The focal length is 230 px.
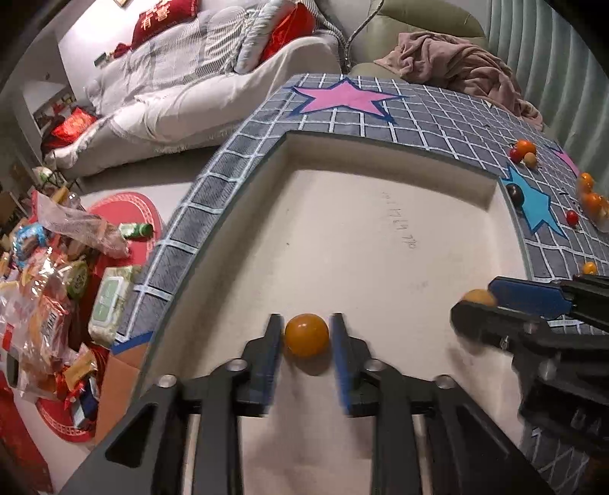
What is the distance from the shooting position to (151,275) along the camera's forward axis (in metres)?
0.152

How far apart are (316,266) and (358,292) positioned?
0.107 feet

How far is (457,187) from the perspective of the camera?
0.177m

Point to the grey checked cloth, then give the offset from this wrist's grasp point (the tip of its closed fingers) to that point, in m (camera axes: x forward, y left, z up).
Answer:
[437,110], offset (0.173, -0.229, 0.297)

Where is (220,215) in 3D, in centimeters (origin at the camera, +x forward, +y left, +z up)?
(14.4, 5.7, 2.9)

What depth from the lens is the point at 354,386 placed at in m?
0.072

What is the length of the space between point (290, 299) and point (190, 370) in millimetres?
77

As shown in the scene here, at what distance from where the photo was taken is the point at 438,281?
0.460ft

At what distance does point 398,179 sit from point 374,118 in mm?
149

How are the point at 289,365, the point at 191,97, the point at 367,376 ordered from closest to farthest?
the point at 367,376, the point at 289,365, the point at 191,97

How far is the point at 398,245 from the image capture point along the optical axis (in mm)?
157

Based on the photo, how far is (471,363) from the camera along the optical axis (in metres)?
0.108

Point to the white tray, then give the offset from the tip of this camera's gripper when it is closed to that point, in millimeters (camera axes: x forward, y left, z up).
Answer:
(380,183), offset (63, -65, 103)

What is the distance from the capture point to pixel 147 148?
1.019 meters

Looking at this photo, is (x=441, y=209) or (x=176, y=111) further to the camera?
(x=176, y=111)

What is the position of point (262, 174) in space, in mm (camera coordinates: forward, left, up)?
(166, 34, 65)

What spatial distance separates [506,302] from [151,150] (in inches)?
60.39

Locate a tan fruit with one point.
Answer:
(475,296)

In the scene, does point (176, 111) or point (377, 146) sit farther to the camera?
point (176, 111)

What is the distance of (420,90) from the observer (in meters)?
0.362

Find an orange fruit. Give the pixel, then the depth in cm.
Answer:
(306, 334), 10.9 cm
